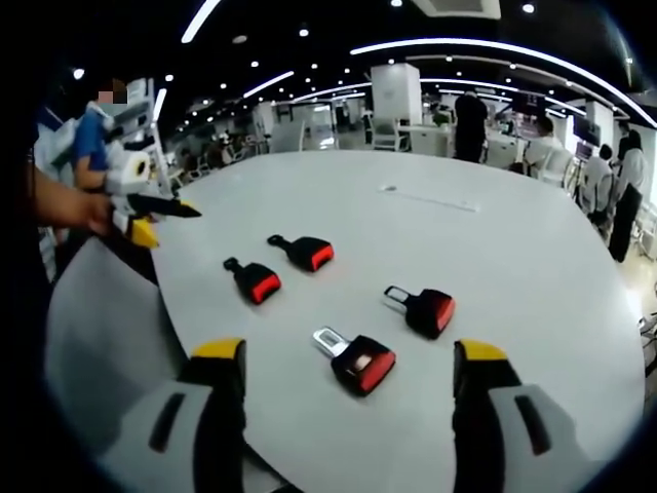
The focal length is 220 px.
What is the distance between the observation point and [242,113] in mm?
4804

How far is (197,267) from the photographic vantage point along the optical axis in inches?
15.09

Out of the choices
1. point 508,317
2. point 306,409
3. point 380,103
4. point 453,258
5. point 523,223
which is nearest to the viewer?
point 306,409

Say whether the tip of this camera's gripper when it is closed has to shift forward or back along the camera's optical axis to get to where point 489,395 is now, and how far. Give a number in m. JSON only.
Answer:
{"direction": "back", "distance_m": 0.074}

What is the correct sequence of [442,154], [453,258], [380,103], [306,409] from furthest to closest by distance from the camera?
[380,103] > [442,154] > [453,258] > [306,409]

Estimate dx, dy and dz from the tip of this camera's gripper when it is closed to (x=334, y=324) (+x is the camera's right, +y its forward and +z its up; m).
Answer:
(-0.008, 0.126, -0.028)

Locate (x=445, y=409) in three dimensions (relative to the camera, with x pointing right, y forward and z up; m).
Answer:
(0.101, 0.145, -0.151)

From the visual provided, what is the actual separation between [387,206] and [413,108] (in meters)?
4.465

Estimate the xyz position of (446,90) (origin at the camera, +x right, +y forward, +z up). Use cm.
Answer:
(280.1, 396.6, 411.6)

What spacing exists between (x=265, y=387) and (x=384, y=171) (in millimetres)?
795

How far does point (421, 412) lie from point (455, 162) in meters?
1.057

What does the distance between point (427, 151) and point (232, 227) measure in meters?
2.921

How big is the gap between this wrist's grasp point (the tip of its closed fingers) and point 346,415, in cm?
9.7

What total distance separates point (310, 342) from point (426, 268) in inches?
7.93

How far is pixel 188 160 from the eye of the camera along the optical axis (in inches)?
153.98

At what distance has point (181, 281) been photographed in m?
0.347

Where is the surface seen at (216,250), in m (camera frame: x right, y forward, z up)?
(-0.272, 0.432, 0.000)

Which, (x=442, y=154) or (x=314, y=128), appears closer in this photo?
(x=442, y=154)

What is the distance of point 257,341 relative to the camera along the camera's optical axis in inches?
9.32

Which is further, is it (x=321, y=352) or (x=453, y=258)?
(x=453, y=258)

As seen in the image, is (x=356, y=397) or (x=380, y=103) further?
(x=380, y=103)

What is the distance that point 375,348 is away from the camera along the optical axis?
0.188 meters

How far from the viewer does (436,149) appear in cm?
253.9

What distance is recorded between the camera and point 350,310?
266 mm

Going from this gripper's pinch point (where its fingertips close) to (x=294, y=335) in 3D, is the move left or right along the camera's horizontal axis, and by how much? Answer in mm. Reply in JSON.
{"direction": "left", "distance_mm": 56}

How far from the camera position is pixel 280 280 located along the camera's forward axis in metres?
0.327

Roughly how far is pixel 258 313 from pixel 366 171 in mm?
700
